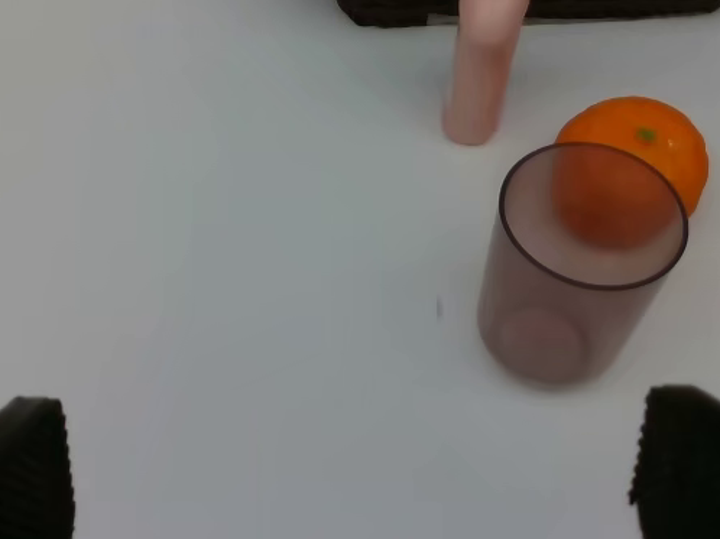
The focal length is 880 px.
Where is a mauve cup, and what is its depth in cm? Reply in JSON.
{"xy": [589, 237], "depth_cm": 37.9}
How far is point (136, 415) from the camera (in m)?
0.395
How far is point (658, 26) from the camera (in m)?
0.542
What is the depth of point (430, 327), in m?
0.421
